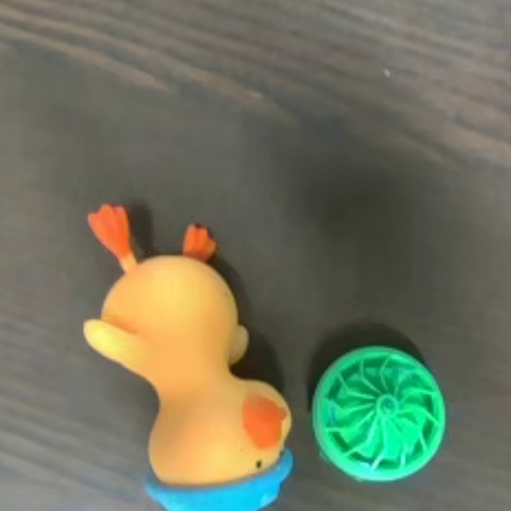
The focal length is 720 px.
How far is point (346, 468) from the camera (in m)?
0.272
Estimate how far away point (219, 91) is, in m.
0.333
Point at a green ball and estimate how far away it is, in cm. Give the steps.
Location: (377, 401)
Edge pixels: (378, 346), (378, 481)
Span in the image = 481 - 346 = 135 px
True span ≈ 5.2 cm
Distance = focal length · true span / span in the image = 720 · 5.2 / 135 = 27.7 cm
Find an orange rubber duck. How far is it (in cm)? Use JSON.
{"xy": [168, 331], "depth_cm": 25.7}
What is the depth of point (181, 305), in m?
0.261
